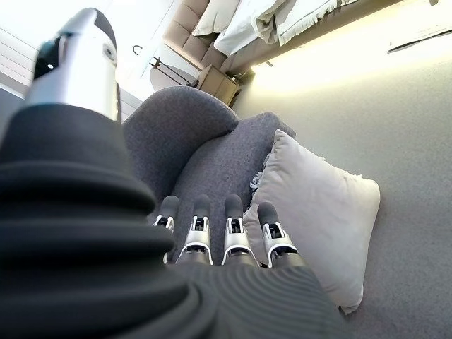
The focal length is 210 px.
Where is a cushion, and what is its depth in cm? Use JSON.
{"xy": [318, 211], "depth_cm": 56.0}
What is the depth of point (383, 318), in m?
0.526
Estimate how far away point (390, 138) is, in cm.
71.3
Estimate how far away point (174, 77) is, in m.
2.038
